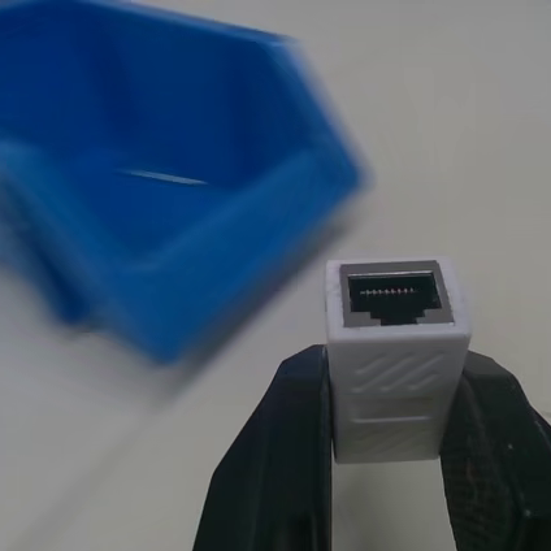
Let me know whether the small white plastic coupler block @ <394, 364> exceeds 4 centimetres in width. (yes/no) no
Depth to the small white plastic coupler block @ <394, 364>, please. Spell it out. eight centimetres
